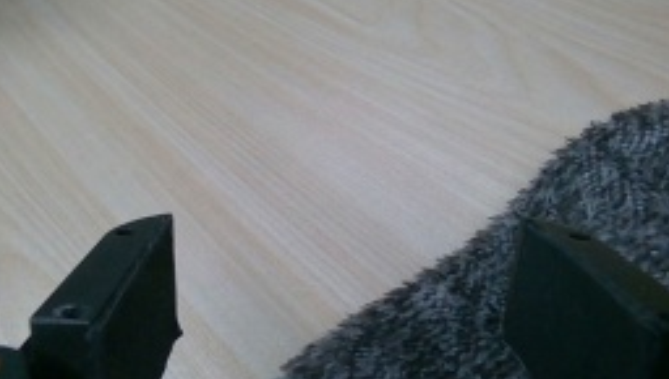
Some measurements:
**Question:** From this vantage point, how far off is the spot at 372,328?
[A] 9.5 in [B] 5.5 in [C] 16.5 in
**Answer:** B

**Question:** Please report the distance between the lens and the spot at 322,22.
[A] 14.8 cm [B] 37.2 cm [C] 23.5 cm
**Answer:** C

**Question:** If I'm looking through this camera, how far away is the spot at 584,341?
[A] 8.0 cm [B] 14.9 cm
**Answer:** A

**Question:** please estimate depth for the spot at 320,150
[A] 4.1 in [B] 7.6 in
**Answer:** B

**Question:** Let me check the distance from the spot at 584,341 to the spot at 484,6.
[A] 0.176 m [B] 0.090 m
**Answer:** A

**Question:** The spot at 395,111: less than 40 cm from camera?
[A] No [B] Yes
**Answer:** B

